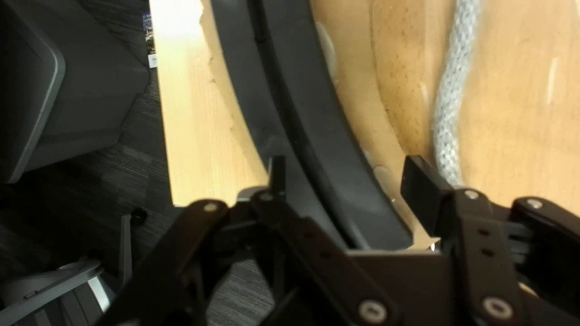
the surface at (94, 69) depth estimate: 1.115m
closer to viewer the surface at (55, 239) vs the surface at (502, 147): The surface at (502, 147)
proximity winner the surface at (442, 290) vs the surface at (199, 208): The surface at (442, 290)
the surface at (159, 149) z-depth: 1.496m
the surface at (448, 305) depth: 0.077m
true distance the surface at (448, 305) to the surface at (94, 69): 1.299m
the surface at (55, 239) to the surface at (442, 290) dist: 2.268m
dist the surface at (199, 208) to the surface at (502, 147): 0.240m
